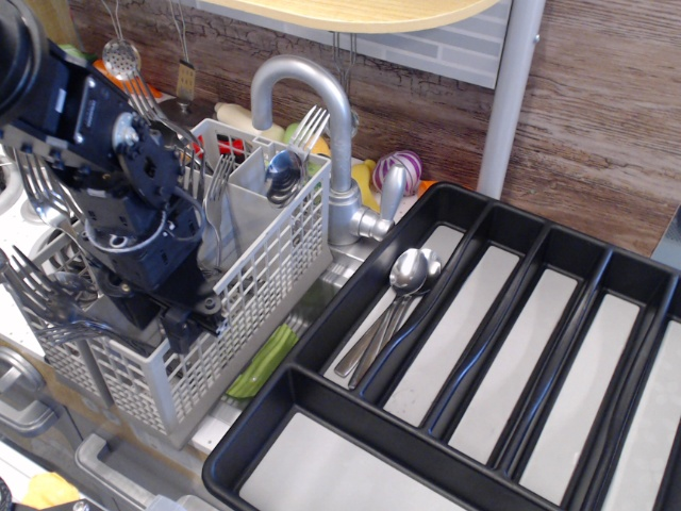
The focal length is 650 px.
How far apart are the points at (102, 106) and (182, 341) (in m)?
0.167
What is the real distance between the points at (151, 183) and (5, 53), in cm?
11.3
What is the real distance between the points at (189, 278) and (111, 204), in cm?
7.5
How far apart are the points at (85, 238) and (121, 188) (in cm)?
9.7
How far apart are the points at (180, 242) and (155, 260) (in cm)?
2.0
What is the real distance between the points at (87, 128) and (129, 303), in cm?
17.5
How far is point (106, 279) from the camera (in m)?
0.383
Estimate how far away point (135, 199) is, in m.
0.309
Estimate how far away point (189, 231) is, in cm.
36.7
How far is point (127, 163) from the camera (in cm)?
27.7
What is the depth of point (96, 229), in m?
0.326
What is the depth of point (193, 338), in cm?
41.0
